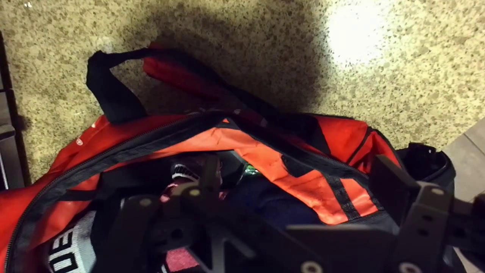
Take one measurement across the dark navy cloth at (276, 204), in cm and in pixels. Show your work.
Real span ≈ 10.2 cm
Endpoints: (236, 185), (315, 224)
Span in the image = √((315 - 236)² + (224 - 185)²) = 88 px
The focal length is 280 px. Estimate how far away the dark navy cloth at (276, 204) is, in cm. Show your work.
Depth = focal length · real span / span in the image = 280 · 10.2 / 88 = 32.5 cm
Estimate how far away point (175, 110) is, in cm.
37.7
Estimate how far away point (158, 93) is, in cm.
37.3
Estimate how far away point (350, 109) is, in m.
0.357
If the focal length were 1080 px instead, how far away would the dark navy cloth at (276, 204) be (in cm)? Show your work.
Depth = focal length · real span / span in the image = 1080 · 10.2 / 88 = 125.2 cm
